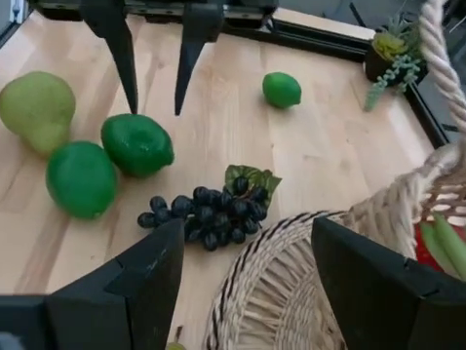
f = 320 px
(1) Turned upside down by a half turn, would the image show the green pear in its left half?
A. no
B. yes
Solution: A
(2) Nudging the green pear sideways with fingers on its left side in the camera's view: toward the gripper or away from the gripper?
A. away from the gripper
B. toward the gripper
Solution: B
